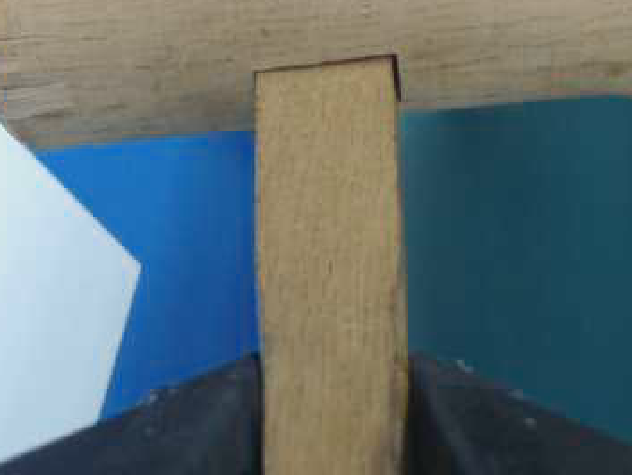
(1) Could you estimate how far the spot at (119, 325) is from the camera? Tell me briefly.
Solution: In this image, the depth of the spot at (119, 325) is roughly 49.7 cm.
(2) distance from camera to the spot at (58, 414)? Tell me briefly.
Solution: Relative to the camera, the spot at (58, 414) sits at a depth of 44.0 cm.
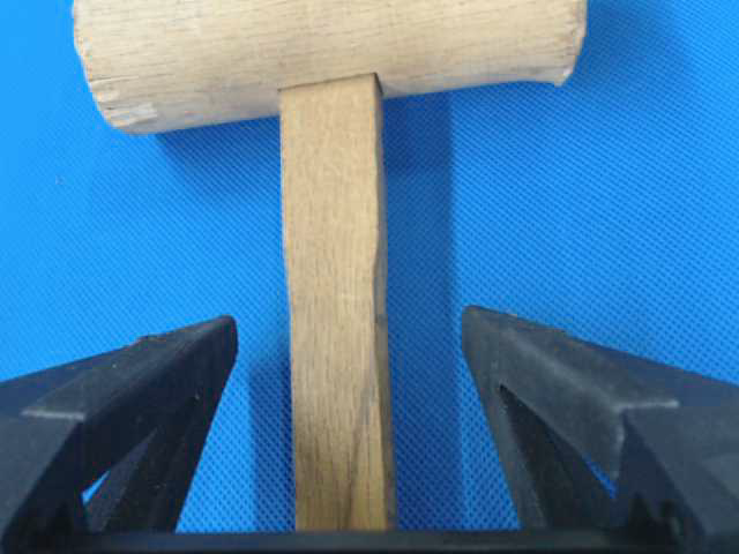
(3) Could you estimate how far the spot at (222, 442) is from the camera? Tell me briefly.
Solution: In this image, the depth of the spot at (222, 442) is roughly 16.3 cm.
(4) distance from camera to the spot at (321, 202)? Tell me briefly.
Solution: Relative to the camera, the spot at (321, 202) sits at a depth of 14.4 cm.
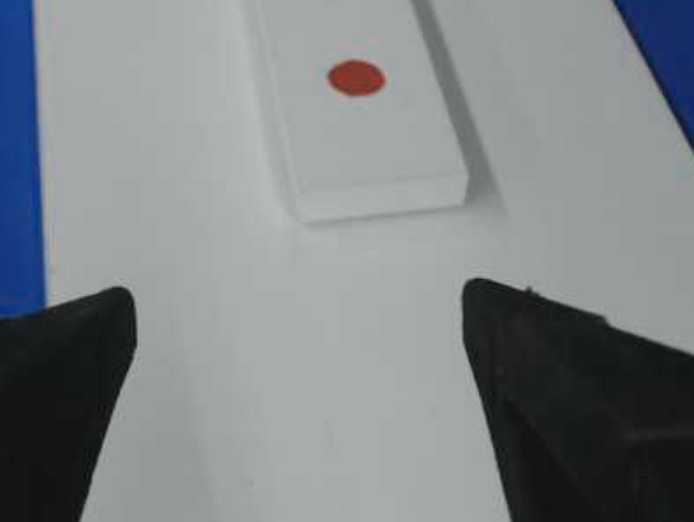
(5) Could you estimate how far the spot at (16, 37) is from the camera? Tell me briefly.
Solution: In this image, the depth of the spot at (16, 37) is roughly 43.5 cm.
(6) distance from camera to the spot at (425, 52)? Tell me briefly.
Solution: Relative to the camera, the spot at (425, 52) sits at a depth of 40.5 cm.
